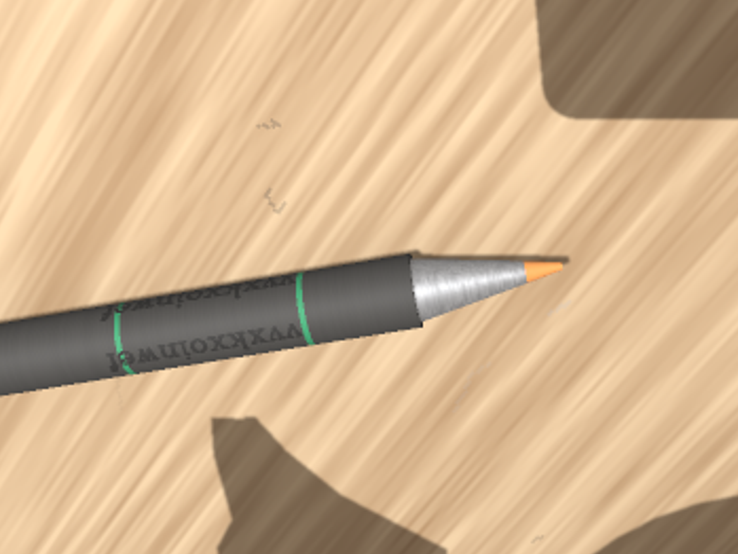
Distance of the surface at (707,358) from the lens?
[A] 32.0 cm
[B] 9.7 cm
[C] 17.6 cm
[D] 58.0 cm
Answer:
C
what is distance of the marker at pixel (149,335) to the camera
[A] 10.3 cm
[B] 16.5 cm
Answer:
B
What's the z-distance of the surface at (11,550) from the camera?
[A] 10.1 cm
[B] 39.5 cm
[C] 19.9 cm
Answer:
C
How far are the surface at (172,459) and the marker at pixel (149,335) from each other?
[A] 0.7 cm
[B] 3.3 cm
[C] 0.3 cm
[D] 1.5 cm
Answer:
B
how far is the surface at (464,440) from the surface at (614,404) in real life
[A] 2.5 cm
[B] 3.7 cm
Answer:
A
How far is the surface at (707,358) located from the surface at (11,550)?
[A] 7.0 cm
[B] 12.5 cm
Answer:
B
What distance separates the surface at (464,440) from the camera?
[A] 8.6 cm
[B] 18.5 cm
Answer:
B
